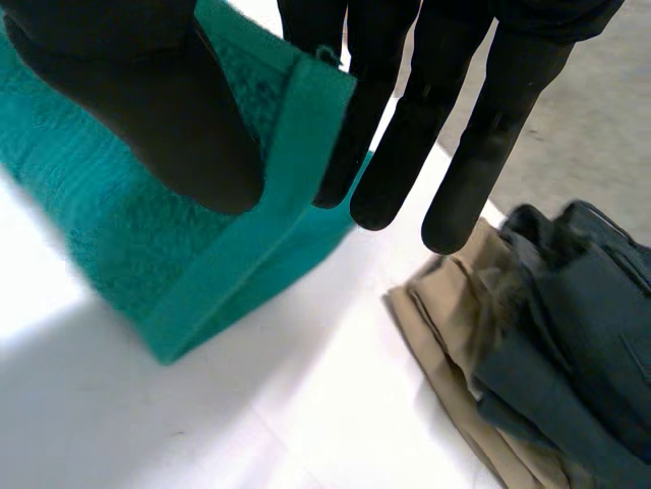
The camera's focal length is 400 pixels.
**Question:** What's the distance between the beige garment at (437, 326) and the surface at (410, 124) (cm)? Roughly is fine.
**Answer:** 19

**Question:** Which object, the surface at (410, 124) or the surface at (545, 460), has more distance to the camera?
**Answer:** surface at (545, 460)

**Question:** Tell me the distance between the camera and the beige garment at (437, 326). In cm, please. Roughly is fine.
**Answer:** 28

